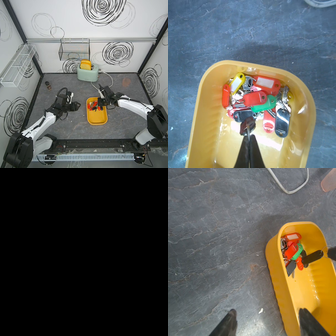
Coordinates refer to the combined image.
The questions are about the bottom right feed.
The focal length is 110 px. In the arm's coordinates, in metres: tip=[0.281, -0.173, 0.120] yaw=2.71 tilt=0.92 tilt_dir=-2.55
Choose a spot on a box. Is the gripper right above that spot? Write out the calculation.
Box: at (319, 288)
Spot straight below the gripper: (230, 299)
Offset right in the picture ~ 0.232 m
Offset up in the picture ~ 0.013 m
Picture right, in the arm's axes = (cos(yaw), sin(yaw)) = (cos(2.71), sin(2.71)) = (-0.908, 0.418)
Picture up, in the arm's axes = (-sin(yaw), cos(yaw)) = (-0.418, -0.908)
Move = offset right * picture right + offset up * picture up = 0.232 * (-0.908, 0.418) + 0.013 * (-0.418, -0.908) = (-0.216, 0.085) m
New position = tip + move = (0.281, -0.173) + (-0.216, 0.085) = (0.065, -0.088) m
Length of the move = sqrt((-0.216)**2 + 0.085**2) = 0.232 m
Lined up (within 0.02 m)? 0.232 >= 0.02, so no
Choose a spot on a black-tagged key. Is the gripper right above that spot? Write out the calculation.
Black-tagged key: at (312, 258)
Spot straight below the gripper: (230, 299)
Offset right in the picture ~ 0.178 m
Offset up in the picture ~ 0.082 m
Picture right, in the arm's axes = (cos(yaw), sin(yaw)) = (cos(2.71), sin(2.71)) = (-0.908, 0.418)
Picture up, in the arm's axes = (-sin(yaw), cos(yaw)) = (-0.418, -0.908)
Move = offset right * picture right + offset up * picture up = 0.178 * (-0.908, 0.418) + 0.082 * (-0.418, -0.908) = (-0.196, 0.000) m
New position = tip + move = (0.281, -0.173) + (-0.196, 0.000) = (0.085, -0.173) m
Length of the move = sqrt((-0.196)**2 + 0.000**2) = 0.196 m
Lined up (within 0.02 m)? 0.196 >= 0.02, so no
